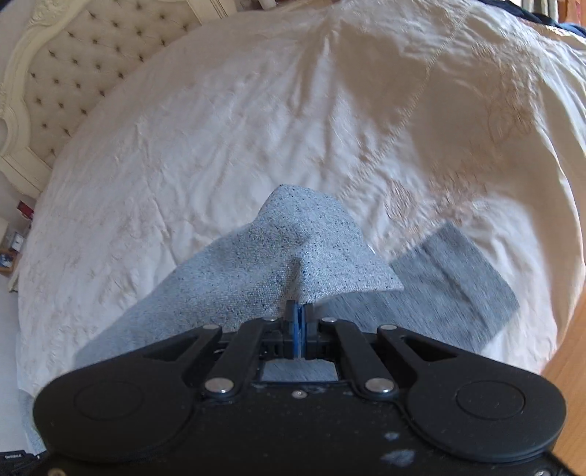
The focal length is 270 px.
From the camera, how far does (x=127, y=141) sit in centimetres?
78.6

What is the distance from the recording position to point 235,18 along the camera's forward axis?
1077 millimetres

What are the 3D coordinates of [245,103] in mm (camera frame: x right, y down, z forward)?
(-131, -334, 577)

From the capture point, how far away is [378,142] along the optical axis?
0.38 m

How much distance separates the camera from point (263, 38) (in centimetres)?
74.4

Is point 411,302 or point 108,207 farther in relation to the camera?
point 108,207

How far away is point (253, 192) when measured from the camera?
1.421 ft

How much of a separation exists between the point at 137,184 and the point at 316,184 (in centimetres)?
48.2

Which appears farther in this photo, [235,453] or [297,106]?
[297,106]

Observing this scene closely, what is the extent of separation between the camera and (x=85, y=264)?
522 millimetres

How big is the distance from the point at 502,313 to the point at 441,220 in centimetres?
13.2

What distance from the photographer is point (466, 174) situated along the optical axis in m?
0.29

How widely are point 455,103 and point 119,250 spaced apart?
658 millimetres

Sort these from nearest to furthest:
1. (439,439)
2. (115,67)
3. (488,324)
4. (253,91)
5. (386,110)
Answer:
(439,439), (488,324), (386,110), (253,91), (115,67)

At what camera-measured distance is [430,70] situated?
31.5cm

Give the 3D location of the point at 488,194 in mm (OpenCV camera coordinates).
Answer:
(229, -60, 272)

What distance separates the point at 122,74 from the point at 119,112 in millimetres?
581

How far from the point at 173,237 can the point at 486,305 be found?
476 millimetres

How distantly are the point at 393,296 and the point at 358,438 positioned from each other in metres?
0.26

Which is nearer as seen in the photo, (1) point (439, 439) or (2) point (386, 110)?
(1) point (439, 439)

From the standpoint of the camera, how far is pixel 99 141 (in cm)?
96.8

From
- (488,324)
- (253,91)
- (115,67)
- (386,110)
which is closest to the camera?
(488,324)

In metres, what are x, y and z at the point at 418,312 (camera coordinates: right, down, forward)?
(0.124, 0.072, 0.261)
